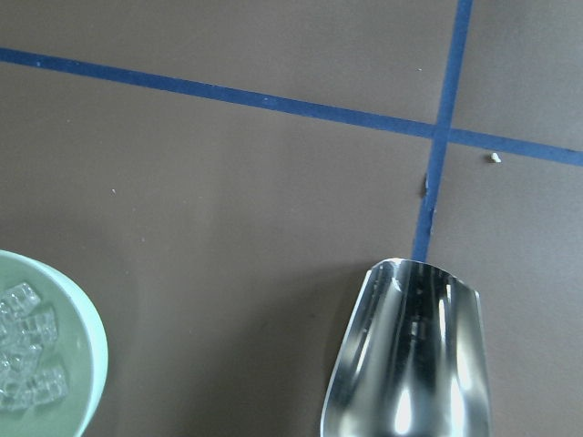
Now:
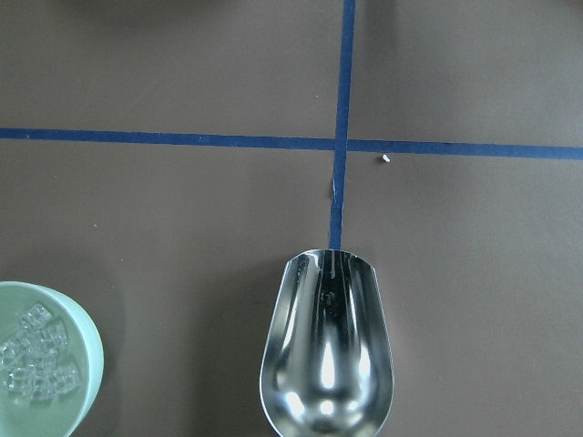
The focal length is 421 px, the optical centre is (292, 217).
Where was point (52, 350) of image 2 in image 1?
[35, 346]
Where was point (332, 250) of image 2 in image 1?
[420, 263]
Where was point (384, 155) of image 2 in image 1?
[494, 153]
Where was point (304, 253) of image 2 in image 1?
[387, 261]
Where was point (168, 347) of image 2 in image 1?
[190, 358]
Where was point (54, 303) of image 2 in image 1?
[50, 284]
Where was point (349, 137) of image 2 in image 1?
[453, 125]
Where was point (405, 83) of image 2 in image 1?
[528, 70]
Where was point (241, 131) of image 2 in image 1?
[319, 98]
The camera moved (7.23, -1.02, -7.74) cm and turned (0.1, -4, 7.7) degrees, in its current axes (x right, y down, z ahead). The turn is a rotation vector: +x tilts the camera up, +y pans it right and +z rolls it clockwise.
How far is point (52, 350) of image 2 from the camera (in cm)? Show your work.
Same point in image 1: (35, 346)
Lens distortion: small
With the camera's turn undone = (35, 346) rotated by (-0.1, 4, -7.7) degrees = (92, 372)
Shift in x = 92 − 52 = 40 px
Pixels from centre = 92 − 292 = -200 px
Depth = (focal length × move right − pixels from centre × move ahead) ÷ shift = (421 × 7.23 − (-200) × (-7.74)) ÷ 40 = (3043.83 − 1548) ÷ 40 = 1495.83 ÷ 40 = 37.4 cm
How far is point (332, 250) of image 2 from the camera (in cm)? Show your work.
Same point in image 1: (420, 263)
Lens distortion: small
With the camera's turn undone = (420, 263) rotated by (-0.1, 4, -7.7) degrees = (458, 245)
Shift in x = 458 − 332 = 126 px
Pixels from centre = 458 − 292 = 166 px
Depth = (focal length × move right − pixels from centre × move ahead) ÷ shift = (421 × 7.23 − 166 × (-7.74)) ÷ 126 = (3043.83 − (-1284.84)) ÷ 126 = 4328.67 ÷ 126 = 34.4 cm
